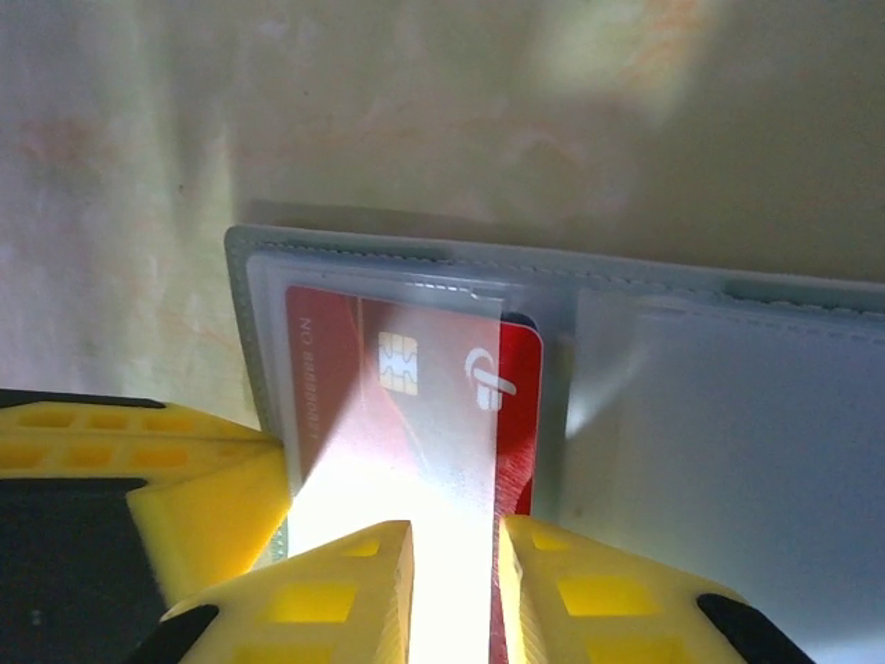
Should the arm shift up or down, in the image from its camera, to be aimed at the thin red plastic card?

Up.

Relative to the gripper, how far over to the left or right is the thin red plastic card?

Left by 10 millimetres.

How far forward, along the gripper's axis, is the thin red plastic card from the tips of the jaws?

18 millimetres.

